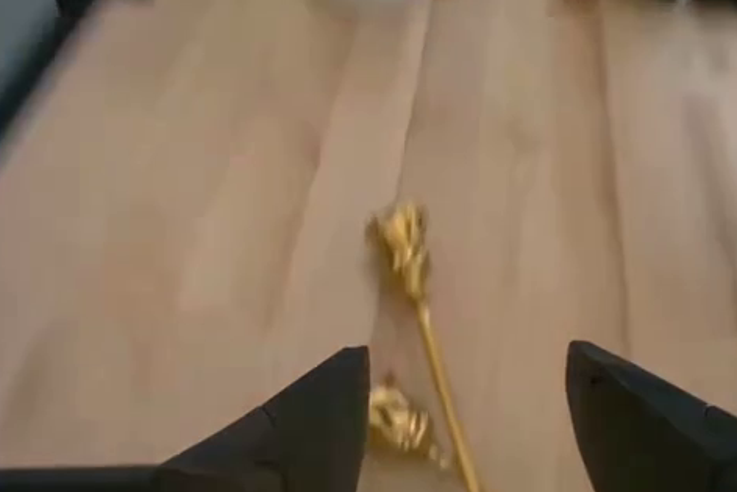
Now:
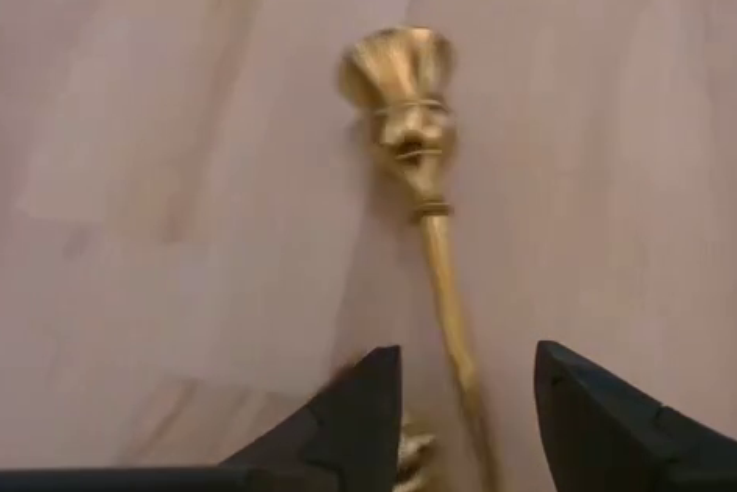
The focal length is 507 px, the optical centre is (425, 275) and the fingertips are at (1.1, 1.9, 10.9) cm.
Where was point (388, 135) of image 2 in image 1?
[396, 263]
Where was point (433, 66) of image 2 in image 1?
[417, 228]
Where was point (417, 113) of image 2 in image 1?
[410, 252]
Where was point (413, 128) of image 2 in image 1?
[409, 260]
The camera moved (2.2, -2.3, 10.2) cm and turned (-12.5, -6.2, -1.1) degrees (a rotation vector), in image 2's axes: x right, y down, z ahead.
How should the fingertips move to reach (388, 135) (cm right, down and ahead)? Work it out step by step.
Same point in image 1: (396, 263)
Lens distortion: small
Without the rotation = (396, 263) rotated by (12.5, 6.2, 1.1) degrees = (452, 150)
Parallax in x = 452 − 388 = 64 px
Pixels from centre = 452 − 425 = 27 px
Depth = (focal length × move right − pixels from centre × move ahead) / parallax = (507 × 2.2 − 27 × 10.2) / 64 = (1115.4 − 275.4) / 64 = 840 / 64 = 13.1 cm
Right of the camera = (x − centre x) × depth / focal length = (388 − 425) × 13.1 / 507 = -1.0 cm
Down from the camera = (y − centre y) × depth / focal length = (135 − 275) × 13.1 / 507 = -3.6 cm
From the fingertips = (right, down, depth) − fingertips = (-1.0, -3.6, 13.1) − (1.1, 1.9, 10.9) = (-2.1, -5.5, 2.2) cm
Between the fingers? no
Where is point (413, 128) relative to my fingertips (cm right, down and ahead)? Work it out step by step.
Same point in image 1: (409, 260)
Lens distortion: small
Without the rotation = (409, 260) rotated by (12.5, 6.2, 1.1) degrees = (466, 147)
Parallax in x = 466 − 413 = 53 px
Pixels from centre = 466 − 425 = 41 px
Depth = (focal length × move right − pixels from centre × move ahead) / parallax = (507 × 2.2 − 41 × 10.2) / 53 = (1115.4 − 418.2) / 53 = 697.2 / 53 = 13.2 cm
Right of the camera = (x − centre x) × depth / focal length = (413 − 425) × 13.2 / 507 = -0.3 cm
Down from the camera = (y − centre y) × depth / focal length = (128 − 275) × 13.2 / 507 = -3.8 cm
From the fingertips = (right, down, depth) − fingertips = (-0.3, -3.8, 13.2) − (1.1, 1.9, 10.9) = (-1.4, -5.7, 2.3) cm
Between the fingers? no
